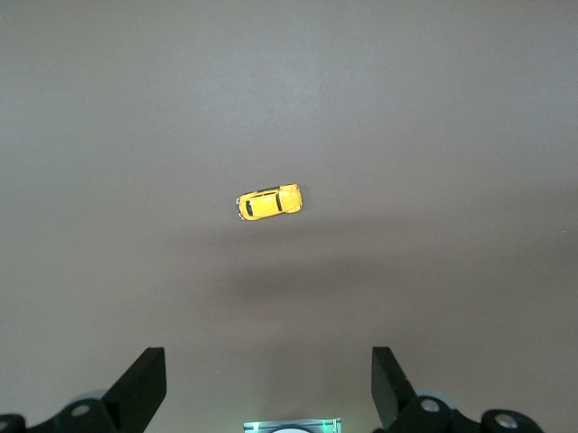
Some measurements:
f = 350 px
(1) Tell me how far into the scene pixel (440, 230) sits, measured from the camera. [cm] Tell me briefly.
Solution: About 61 cm from the camera.
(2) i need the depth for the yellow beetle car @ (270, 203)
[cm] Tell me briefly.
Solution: 57 cm or so.
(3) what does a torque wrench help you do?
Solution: it helps you tighten a bolt or nut to a specific torque.
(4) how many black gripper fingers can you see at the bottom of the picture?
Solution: there are two black gripper fingers.
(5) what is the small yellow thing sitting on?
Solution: it's sitting on a plain grey surface.
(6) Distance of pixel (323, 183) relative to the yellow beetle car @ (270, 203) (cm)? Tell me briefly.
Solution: Somewhere around 10 cm.
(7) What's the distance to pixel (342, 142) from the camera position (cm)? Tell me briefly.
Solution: Around 58 cm.
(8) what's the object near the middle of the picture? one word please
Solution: car
